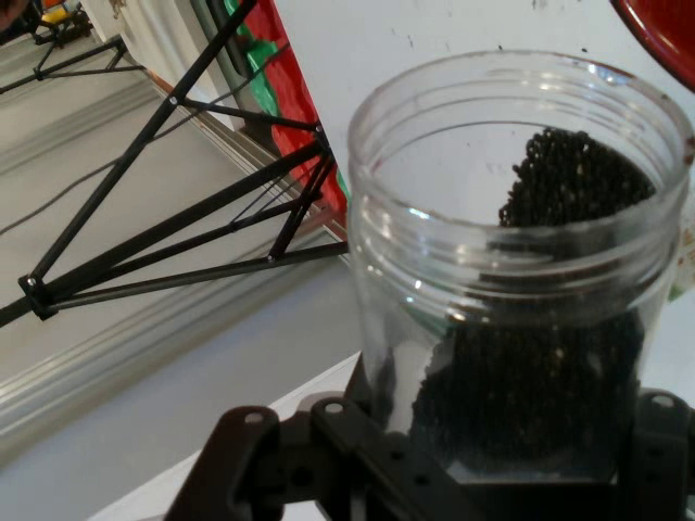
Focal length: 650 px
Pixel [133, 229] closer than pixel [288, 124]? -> no
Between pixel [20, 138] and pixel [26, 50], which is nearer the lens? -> pixel [20, 138]
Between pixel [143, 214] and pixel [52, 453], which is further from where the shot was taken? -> pixel [143, 214]
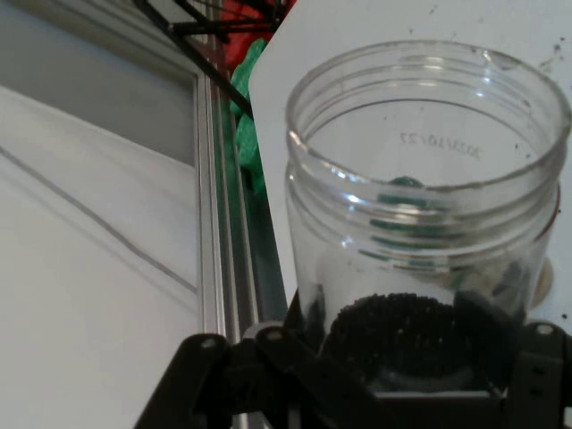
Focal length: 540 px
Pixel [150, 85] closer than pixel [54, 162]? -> no
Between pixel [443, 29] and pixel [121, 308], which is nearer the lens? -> pixel [443, 29]
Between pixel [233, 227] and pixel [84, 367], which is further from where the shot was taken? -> pixel [233, 227]
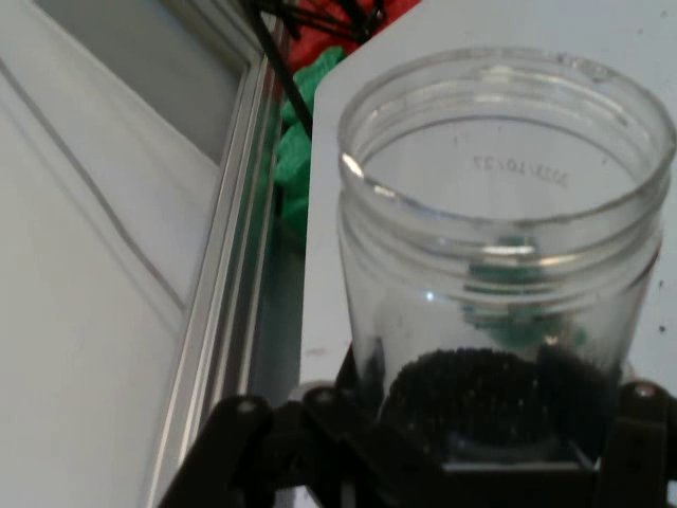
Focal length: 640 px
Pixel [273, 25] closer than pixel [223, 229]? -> no
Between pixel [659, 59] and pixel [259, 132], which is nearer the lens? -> pixel [659, 59]
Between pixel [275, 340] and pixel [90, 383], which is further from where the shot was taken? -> pixel [275, 340]
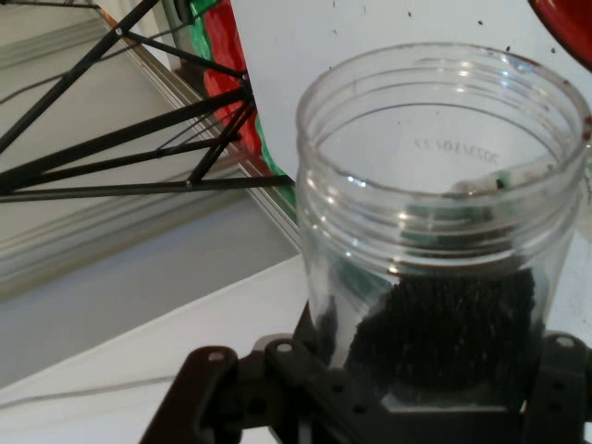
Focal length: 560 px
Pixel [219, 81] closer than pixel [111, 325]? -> no
